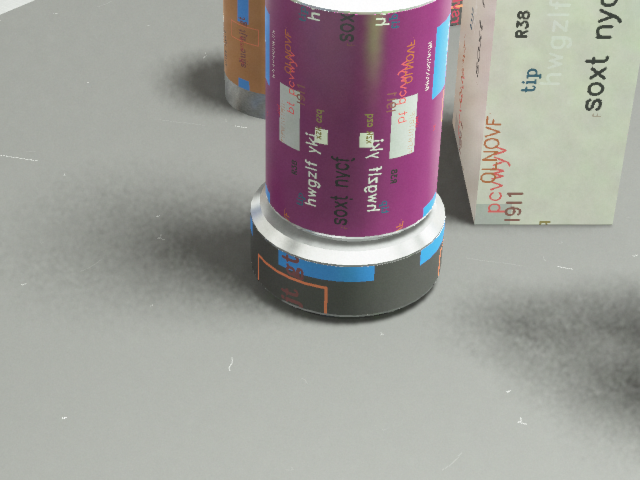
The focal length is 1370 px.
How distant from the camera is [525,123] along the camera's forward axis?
0.62 m

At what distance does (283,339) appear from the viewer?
0.57 m

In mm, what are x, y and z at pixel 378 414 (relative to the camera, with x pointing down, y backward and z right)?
(68, -537, 23)

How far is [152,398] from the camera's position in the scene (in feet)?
1.78

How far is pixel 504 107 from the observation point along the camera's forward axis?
2.007 ft

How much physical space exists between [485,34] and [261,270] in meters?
0.15

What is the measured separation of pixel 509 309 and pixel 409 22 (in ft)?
0.47

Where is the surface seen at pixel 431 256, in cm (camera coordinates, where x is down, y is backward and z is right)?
(0.7, -58.7, 4.8)

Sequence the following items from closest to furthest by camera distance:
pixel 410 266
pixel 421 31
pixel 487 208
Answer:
pixel 421 31, pixel 410 266, pixel 487 208

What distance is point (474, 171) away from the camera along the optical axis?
0.65 metres

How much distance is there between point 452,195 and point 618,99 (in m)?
0.10

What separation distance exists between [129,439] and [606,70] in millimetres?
261

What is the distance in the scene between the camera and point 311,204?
56.3 cm

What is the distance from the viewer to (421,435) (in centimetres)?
52.7

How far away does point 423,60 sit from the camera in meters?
0.53

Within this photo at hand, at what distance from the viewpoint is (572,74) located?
60.3cm

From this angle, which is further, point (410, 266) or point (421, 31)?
point (410, 266)

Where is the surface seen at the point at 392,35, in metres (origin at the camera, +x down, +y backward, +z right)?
(-0.077, -0.517, 0.027)

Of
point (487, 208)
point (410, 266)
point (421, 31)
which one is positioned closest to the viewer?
point (421, 31)

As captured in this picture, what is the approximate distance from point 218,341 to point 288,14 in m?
0.14

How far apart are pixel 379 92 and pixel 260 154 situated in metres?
0.18

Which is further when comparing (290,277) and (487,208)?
(487,208)

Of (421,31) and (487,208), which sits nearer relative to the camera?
(421,31)
